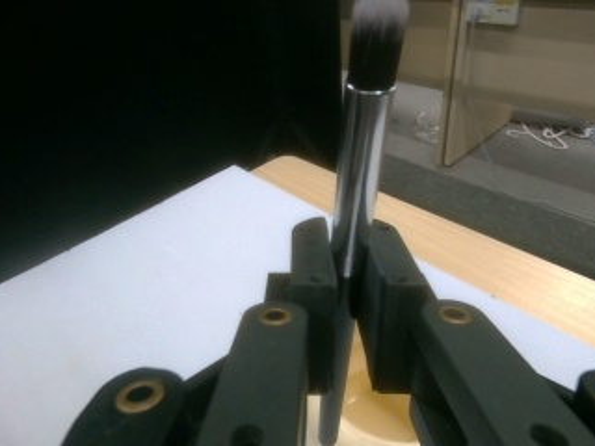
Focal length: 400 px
Q: the depth at the makeup brush seen at (361,158) in inches?
A: 3 inches
Q: Find the depth of point (149,253). (Unit: inches)
A: 18 inches
Q: Next: point (400,78) or point (129,90), which is closer to the camera?
A: point (129,90)
Q: Let me check the distance from the makeup brush seen at (361,158) to point (569,34). (Unit: inches)
A: 62 inches
Q: Is point (77,288) further away from the camera than point (238,116)? (yes/no)
A: no
Q: How far is point (569,34) from me, looking through this camera in inches?
A: 50 inches
Q: Estimate how far from the lens point (534,264) is. (Unit: inches)
A: 16 inches
